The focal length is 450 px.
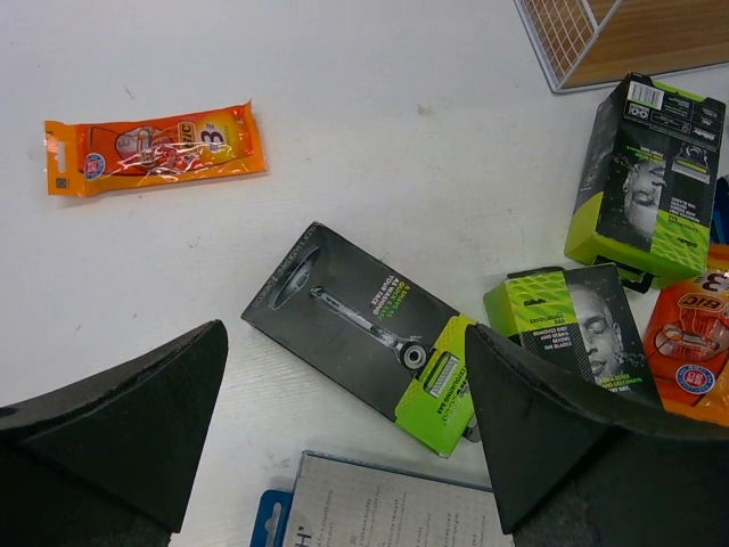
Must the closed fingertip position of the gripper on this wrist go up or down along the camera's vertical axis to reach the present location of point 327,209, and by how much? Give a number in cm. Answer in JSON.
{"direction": "up", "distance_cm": 8.2}

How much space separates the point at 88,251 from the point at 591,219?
1.446 ft

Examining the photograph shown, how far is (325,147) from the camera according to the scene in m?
0.437

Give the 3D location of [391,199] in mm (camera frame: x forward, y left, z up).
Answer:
(426, -28, 75)

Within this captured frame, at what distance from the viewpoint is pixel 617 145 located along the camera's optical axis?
39.6 cm

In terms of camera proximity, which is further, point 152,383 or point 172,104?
point 172,104

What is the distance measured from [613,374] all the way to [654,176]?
0.601 feet

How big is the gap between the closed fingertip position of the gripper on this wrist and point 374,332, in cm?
18.8

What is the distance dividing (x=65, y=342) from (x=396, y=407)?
0.279 m

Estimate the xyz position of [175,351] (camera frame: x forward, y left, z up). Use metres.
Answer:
(0.112, 0.047, -0.018)

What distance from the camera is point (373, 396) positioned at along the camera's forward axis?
32.2cm

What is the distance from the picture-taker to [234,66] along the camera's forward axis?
457 mm

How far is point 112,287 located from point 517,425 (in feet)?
1.247

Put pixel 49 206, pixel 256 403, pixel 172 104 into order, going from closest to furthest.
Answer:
pixel 256 403, pixel 49 206, pixel 172 104

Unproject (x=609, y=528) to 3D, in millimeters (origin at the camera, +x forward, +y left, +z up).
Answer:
(67, -37, -38)

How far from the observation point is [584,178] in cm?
43.0

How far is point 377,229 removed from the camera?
1.367ft

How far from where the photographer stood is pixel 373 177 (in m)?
0.432

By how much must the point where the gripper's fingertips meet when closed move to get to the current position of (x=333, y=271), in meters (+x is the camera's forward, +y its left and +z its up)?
(0.196, 0.017, 0.022)

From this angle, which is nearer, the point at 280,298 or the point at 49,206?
the point at 280,298

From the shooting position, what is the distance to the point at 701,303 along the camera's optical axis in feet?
1.286

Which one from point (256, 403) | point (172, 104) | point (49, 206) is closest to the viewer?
point (256, 403)

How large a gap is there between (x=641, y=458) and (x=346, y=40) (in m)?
0.506

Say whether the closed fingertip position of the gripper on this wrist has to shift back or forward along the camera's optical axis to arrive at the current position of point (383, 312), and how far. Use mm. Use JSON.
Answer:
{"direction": "forward", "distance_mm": 190}

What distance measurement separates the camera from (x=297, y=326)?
332 millimetres

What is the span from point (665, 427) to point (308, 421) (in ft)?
1.072

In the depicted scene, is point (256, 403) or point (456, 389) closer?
point (456, 389)
